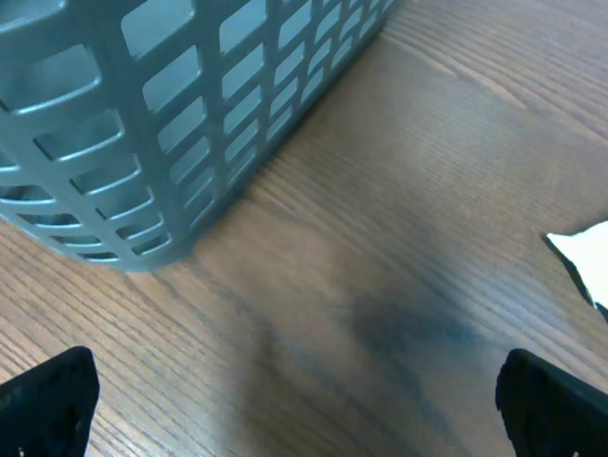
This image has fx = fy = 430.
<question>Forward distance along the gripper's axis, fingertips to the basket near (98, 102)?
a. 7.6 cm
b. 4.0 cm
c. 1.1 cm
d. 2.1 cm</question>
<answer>b</answer>
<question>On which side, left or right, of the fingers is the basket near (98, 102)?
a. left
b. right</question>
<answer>a</answer>
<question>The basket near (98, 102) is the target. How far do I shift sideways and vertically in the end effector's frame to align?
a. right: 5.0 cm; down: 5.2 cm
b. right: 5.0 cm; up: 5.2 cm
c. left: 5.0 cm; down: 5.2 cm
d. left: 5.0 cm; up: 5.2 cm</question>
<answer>d</answer>
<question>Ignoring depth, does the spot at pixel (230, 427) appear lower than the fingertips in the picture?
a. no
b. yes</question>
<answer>b</answer>
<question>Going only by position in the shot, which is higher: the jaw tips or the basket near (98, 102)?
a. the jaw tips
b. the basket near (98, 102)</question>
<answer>b</answer>
